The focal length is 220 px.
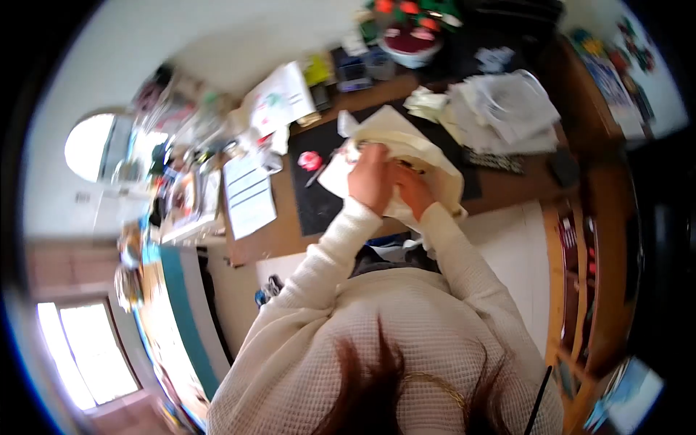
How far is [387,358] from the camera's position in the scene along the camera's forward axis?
185mm

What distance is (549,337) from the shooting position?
90.0cm

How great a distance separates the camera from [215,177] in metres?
0.708

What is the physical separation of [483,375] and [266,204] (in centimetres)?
68.7

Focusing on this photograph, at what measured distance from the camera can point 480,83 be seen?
0.443 metres

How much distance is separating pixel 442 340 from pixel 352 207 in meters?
0.222

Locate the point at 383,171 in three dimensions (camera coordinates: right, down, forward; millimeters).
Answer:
(27, -72, 312)

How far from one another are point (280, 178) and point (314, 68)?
1.200 feet

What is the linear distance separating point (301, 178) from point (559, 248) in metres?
1.330

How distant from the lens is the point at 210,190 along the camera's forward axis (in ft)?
2.323

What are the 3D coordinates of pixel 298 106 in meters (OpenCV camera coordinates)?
(-0.191, -0.334, 0.565)

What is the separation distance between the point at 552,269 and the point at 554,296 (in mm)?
182

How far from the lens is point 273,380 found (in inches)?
6.66

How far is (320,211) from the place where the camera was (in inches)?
23.30

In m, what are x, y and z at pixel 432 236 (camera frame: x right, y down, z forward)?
(0.129, 0.027, 0.409)

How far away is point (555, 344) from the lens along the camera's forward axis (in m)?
0.849

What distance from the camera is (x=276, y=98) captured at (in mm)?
567

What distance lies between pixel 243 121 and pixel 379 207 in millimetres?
614
